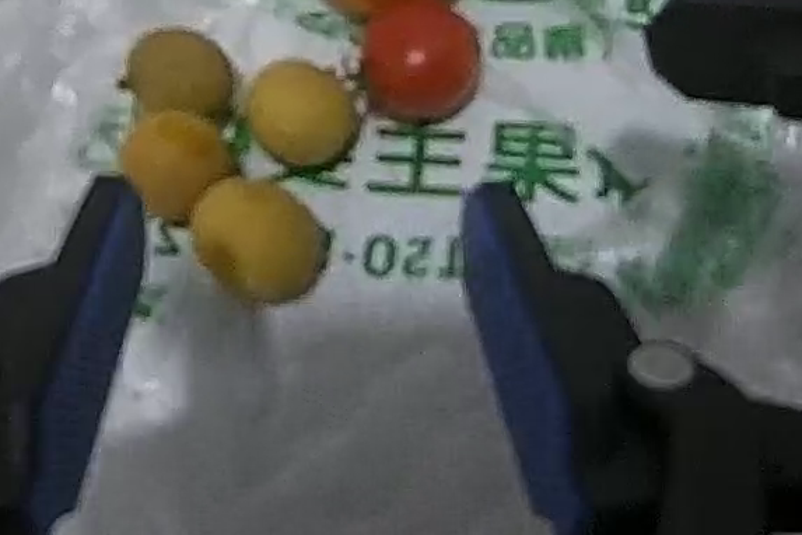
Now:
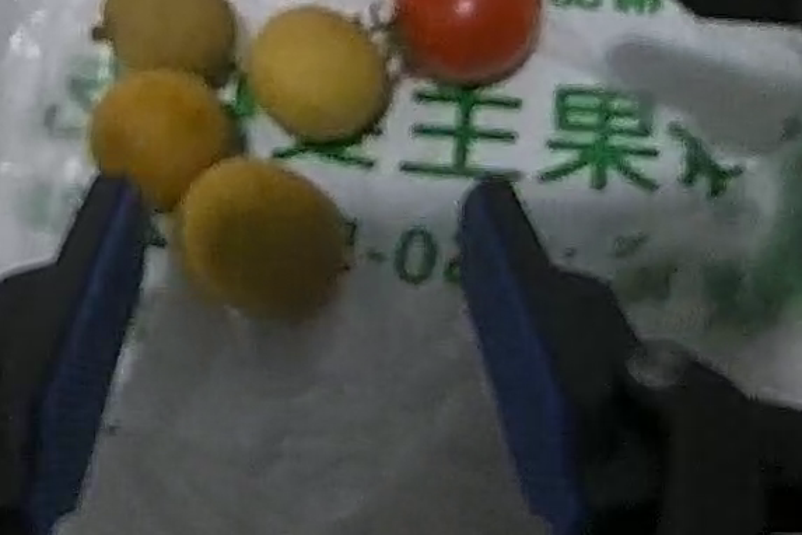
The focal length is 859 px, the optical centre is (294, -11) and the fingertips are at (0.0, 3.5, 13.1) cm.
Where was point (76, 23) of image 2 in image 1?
[104, 75]
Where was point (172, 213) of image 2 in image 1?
[185, 226]
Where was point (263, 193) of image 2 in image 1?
[256, 208]
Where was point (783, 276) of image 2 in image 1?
[681, 266]
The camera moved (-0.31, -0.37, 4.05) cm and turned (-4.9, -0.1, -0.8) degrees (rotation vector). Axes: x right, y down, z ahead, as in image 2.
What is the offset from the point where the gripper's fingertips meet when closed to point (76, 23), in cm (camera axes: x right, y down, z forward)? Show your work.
Match in image 1: (104, 75)
Lens distortion: small
Corrected for the turn = (104, 75) rotated by (4.9, 0.1, 0.8) degrees = (106, -1)
Parallax in x = 106 - 76 = 30 px
Pixels from centre = 106 - 294 = -188 px
Depth = (focal length * move right - pixels from centre * move ahead) / parallax = (859 * (-0.31) - (-188) * 4.05) / 30 = (-266.29 - (-761.4)) / 30 = 495.11 / 30 = 16.5 cm
Right of the camera = (x - centre x) * depth / focal length = (76 - 294) * 16.5 / 859 = -4.2 cm
Down from the camera = (y - centre y) * depth / focal length = (23 - (-11)) * 16.5 / 859 = 0.7 cm
From the fingertips = (right, down, depth) - fingertips = (-4.2, 0.7, 16.5) - (0.0, 3.5, 13.1) = (-4.2, -2.8, 3.4) cm
Between the fingers? no
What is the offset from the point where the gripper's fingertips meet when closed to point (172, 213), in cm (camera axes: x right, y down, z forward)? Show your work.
Match in image 1: (185, 226)
Lens distortion: small
Corrected for the turn = (185, 226) rotated by (4.9, 0.1, 0.8) degrees = (186, 147)
Parallax in y = 147 - 213 = -66 px
Pixels from centre = 147 - (-11) = 158 px
Depth = (focal length * move down - pixels from centre * move ahead) / parallax = (859 * (-0.37) - 158 * 4.05) / (-66) = (-317.83 - 639.9) / (-66) = -957.73 / (-66) = 14.5 cm
Right of the camera = (x - centre x) * depth / focal length = (172 - 294) * 14.5 / 859 = -2.1 cm
Down from the camera = (y - centre y) * depth / focal length = (213 - (-11)) * 14.5 / 859 = 3.8 cm
From the fingertips = (right, down, depth) - fingertips = (-2.1, 3.8, 14.5) - (0.0, 3.5, 13.1) = (-2.1, 0.3, 1.4) cm
Between the fingers? maybe
